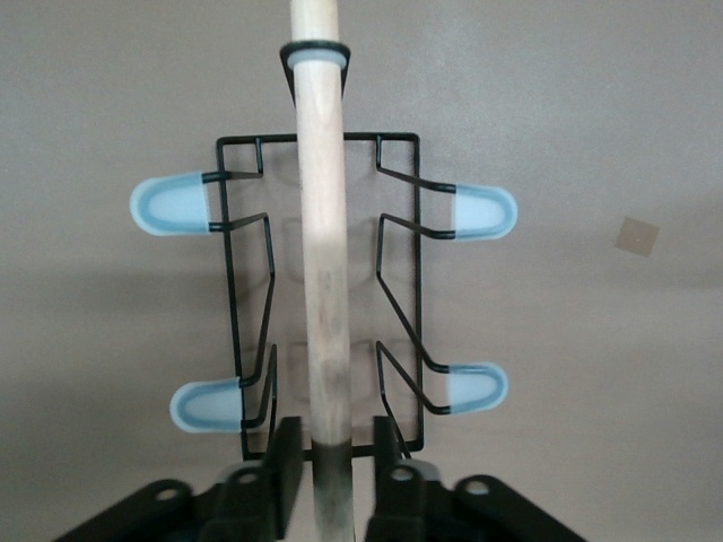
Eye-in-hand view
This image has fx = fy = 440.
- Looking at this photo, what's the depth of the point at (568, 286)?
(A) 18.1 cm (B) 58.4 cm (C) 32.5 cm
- C
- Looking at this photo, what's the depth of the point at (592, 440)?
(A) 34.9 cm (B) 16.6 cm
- A
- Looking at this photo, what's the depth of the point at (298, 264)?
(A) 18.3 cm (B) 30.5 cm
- B
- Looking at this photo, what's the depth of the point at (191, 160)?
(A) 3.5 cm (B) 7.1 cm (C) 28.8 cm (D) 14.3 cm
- C
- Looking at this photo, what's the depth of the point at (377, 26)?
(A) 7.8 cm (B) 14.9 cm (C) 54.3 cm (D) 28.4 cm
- D
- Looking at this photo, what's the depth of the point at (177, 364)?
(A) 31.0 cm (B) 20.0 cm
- A
